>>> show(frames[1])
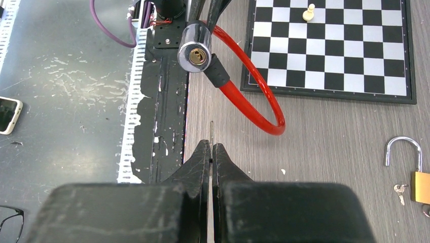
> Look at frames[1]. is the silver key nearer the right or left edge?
right
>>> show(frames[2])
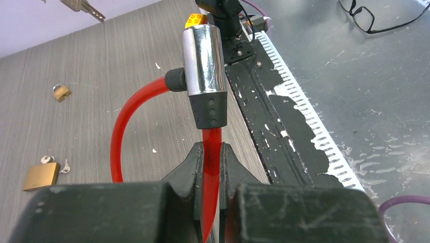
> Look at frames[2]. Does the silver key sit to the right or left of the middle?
left
